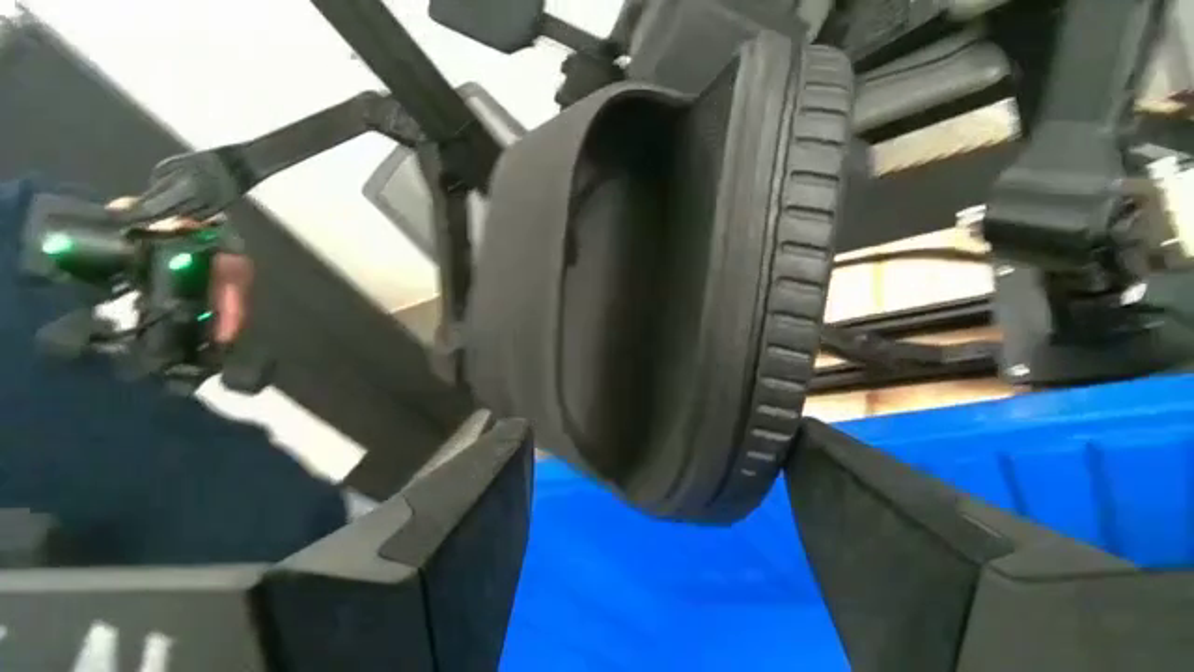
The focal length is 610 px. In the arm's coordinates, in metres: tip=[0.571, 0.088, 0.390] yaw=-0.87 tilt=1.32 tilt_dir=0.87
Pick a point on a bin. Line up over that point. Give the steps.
Bin: pixel (603, 609)
Going straight down, the gripper lands at: (652, 440)
Offset right in the picture ≈ -0.174 m
Offset up in the picture ≈ 0.133 m (measured in the arm's xy plane; from this camera angle, the point appears below the landing spot)
Picture right, in the arm's axes = (cos(yaw), sin(yaw)) = (cos(-0.87), sin(-0.87)) = (0.645, -0.764)
Picture up, in the arm's axes = (-sin(yaw), cos(yaw)) = (0.764, 0.645)
Move = offset right × picture right + offset up × picture up = -0.174 × (0.645, -0.764) + 0.133 × (0.764, 0.645) = (-0.011, 0.219) m
Goal = tip + move = (0.571, 0.088) + (-0.011, 0.219) = (0.560, 0.307) m
Length of the move = √((-0.011)² + 0.219²) = 0.219 m
Lined up already (within 0.02 m)? 0.219 ≥ 0.02, so no
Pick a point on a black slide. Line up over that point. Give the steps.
Black slide: pixel (648, 307)
Going straight down, the gripper lands at: (652, 440)
Offset right in the picture ≈ 0.007 m
Offset up in the picture ≈ 0.023 m
Picture right, in the arm's axes = (cos(yaw), sin(yaw)) = (cos(-0.87), sin(-0.87)) = (0.645, -0.764)
Picture up, in the arm's axes = (-sin(yaw), cos(yaw)) = (0.764, 0.645)
Move = offset right × picture right + offset up × picture up = 0.007 × (0.645, -0.764) + 0.023 × (0.764, 0.645) = (0.022, 0.009) m
Goal = tip + move = (0.571, 0.088) + (0.022, 0.009) = (0.593, 0.097) m
Length of the move = √(0.022² + 0.009²) = 0.024 m
Lined up already (within 0.02 m)? 0.024 ≥ 0.02, so no
